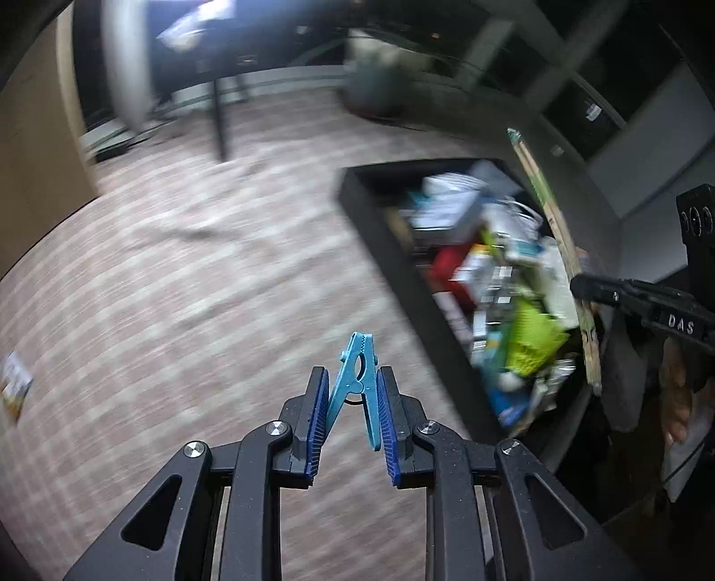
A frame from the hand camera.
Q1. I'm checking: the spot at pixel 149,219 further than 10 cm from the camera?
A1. yes

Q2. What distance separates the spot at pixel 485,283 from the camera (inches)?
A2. I'd say 9.6 in.

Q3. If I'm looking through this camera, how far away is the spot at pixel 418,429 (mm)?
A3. About 77 mm from the camera.

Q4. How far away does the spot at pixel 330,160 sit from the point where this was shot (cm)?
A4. The camera is 37.4 cm from the spot at pixel 330,160.

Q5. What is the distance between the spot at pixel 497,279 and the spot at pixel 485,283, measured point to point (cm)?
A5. Somewhere around 1.4 cm.

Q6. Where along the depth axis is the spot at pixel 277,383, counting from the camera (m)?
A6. Maybe 0.247 m.

